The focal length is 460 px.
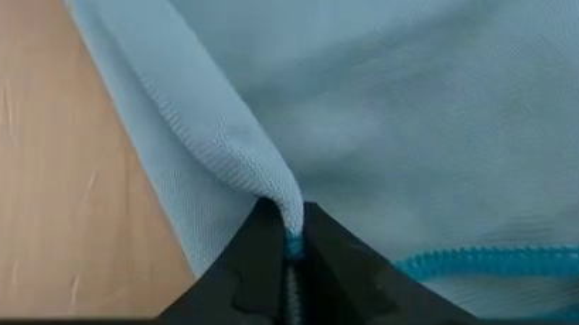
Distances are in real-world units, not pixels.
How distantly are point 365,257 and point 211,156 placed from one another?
5.0 centimetres

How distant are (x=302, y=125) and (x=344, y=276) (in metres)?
0.061

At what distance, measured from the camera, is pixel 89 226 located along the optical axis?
11.1 centimetres

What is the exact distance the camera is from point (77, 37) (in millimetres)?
119

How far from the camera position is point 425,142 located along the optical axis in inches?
5.14

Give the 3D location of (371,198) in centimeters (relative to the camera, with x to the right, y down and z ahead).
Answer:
(2.2, 1.0, 12.7)

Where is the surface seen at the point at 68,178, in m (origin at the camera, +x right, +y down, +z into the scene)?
(-0.056, 0.004, 0.112)

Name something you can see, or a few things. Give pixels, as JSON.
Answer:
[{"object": "towel", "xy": [271, 181]}, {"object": "teal-stitched hem", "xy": [290, 269]}]

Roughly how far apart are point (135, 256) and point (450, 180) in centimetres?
8.6

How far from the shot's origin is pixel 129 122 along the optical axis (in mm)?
116

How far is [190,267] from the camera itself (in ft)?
0.365

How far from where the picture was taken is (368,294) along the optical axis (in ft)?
0.216

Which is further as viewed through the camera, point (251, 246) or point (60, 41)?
point (60, 41)

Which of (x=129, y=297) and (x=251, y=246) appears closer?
(x=251, y=246)

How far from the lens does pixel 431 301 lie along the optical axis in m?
0.065

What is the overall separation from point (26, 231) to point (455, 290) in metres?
0.110

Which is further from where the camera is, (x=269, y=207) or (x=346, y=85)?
(x=346, y=85)

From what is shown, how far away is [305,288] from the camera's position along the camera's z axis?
0.304 ft
